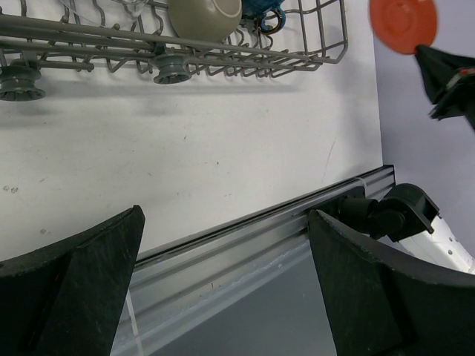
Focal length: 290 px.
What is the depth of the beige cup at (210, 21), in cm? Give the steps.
Real span ≈ 7.0 cm
Edges: (171, 21), (239, 21)
Span in pixels = 239 − 171 = 68 px
Distance = focal length × real span ÷ span in pixels = 290 × 7.0 ÷ 68 = 29.9 cm
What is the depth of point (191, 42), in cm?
21.8
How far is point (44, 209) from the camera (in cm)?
23.6
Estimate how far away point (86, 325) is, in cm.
9.5
